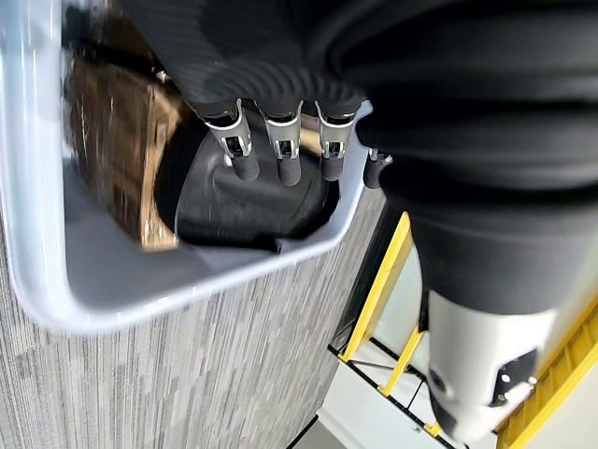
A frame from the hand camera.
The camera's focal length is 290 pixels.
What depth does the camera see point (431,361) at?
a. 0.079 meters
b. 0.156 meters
a.
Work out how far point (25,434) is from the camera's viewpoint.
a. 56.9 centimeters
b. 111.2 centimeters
a.
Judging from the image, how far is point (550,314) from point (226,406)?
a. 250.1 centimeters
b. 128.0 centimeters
b.
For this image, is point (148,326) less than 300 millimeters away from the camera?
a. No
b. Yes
a.
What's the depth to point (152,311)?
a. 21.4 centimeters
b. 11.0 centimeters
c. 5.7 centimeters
a.
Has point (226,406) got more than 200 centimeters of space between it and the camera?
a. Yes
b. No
b.
